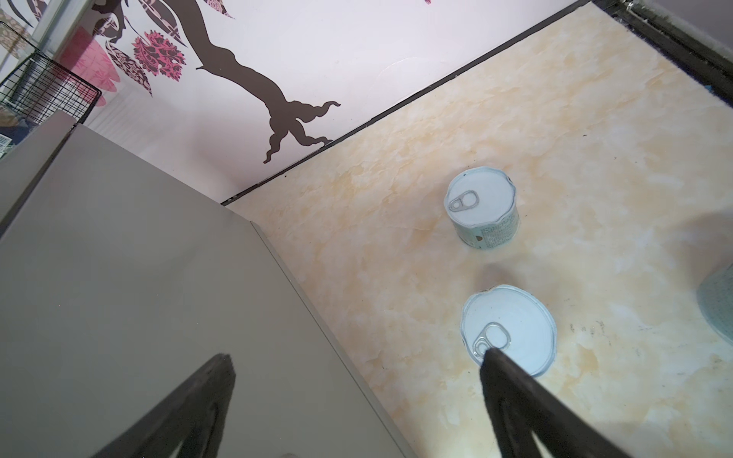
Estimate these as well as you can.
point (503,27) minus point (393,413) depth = 168 millimetres
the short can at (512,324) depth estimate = 223 millimetres
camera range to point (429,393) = 285 millimetres
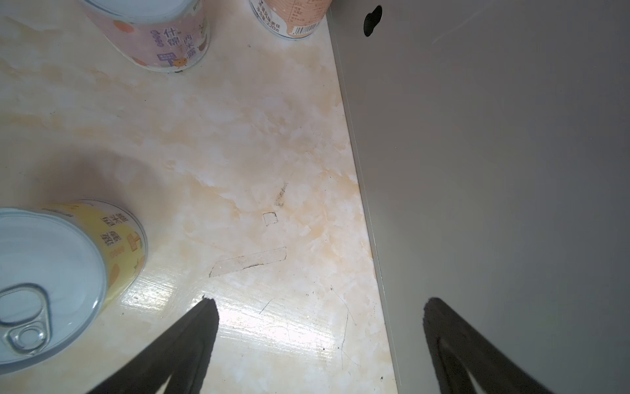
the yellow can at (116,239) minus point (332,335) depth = -100 millimetres
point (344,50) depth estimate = 214 millimetres
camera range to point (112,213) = 151 millimetres
